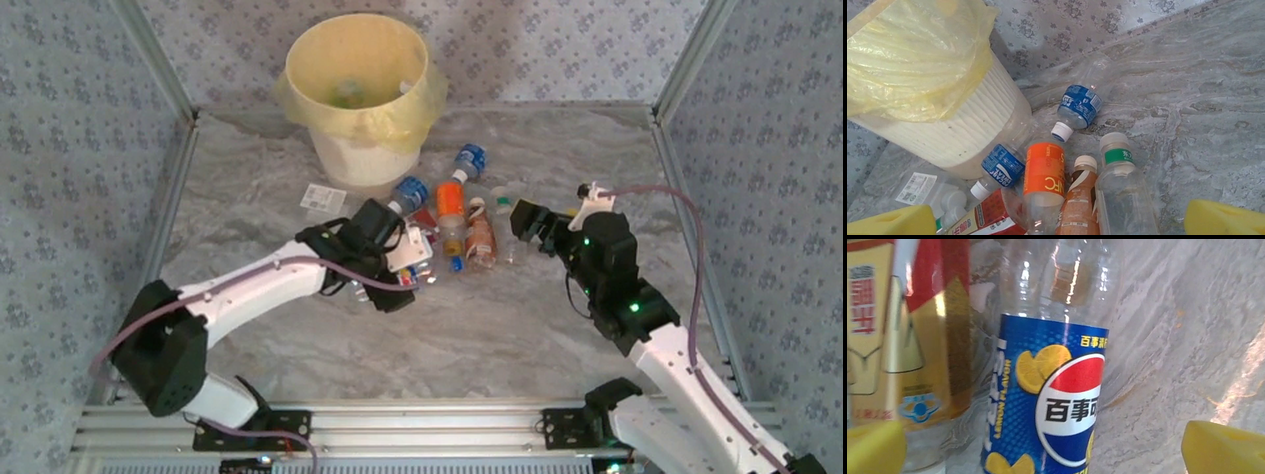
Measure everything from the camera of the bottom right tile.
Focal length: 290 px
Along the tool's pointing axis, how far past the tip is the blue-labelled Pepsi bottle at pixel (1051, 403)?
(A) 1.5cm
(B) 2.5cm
(B) 2.5cm
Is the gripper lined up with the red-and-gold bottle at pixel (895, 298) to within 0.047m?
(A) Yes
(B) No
(B) No
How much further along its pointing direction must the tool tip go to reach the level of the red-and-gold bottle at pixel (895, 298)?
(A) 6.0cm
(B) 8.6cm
(A) 6.0cm
